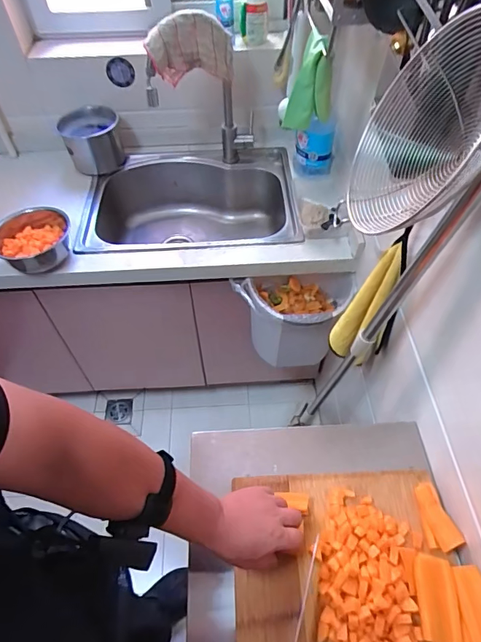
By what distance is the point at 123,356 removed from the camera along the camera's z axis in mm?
1444

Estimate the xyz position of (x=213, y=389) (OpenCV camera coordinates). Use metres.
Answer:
(-0.108, 0.268, 1.651)

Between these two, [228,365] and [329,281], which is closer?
[329,281]

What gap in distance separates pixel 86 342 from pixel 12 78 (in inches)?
31.33

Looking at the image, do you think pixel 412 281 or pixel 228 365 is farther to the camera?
pixel 228 365

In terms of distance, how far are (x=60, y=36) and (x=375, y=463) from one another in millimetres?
1343

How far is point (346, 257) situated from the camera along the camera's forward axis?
1.021 metres

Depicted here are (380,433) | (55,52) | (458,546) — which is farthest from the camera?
(55,52)

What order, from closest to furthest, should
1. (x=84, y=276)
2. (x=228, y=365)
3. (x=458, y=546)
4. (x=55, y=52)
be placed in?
(x=458, y=546), (x=84, y=276), (x=55, y=52), (x=228, y=365)

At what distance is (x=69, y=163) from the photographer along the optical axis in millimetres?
1305

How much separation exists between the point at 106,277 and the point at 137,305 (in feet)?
0.955

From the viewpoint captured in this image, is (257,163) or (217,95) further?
(257,163)

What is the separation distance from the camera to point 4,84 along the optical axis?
119.9cm

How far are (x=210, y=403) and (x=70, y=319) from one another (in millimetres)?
615

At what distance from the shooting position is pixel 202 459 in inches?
27.77

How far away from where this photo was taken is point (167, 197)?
52.94 inches

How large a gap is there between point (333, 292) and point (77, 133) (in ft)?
2.636

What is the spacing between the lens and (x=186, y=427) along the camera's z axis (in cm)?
160.3

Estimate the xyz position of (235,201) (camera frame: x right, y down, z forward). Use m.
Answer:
(-0.015, -0.378, 1.330)

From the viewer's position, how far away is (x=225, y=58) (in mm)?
997

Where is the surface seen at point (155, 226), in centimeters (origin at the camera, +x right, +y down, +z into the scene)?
(-27.6, -30.7, 136.2)

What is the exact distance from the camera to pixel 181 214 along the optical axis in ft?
4.499

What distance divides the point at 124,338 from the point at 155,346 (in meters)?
0.105
